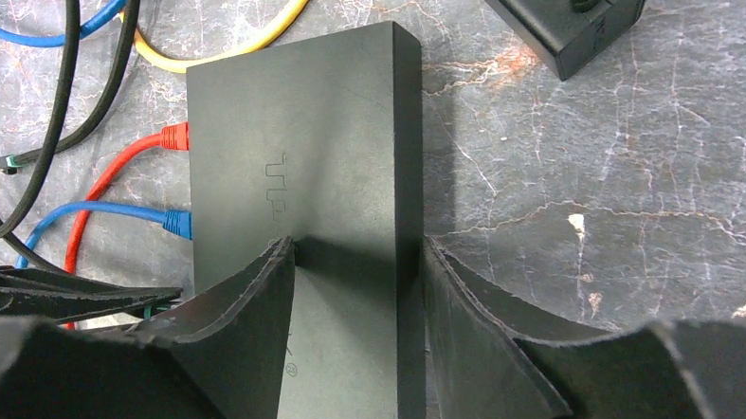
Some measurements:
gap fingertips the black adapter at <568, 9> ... 9.6 cm.
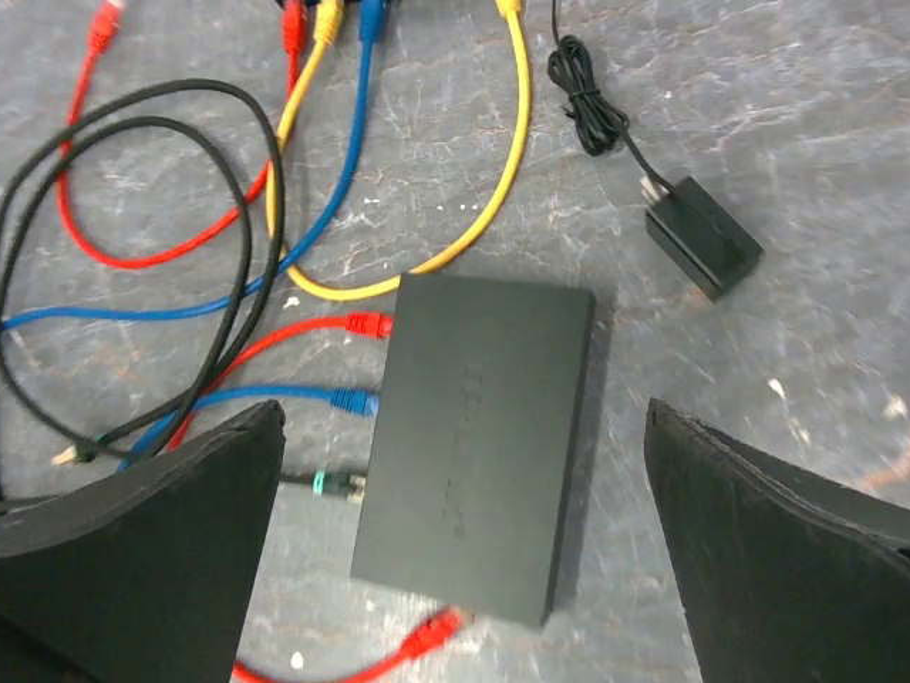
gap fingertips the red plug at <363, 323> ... 19.6 cm.
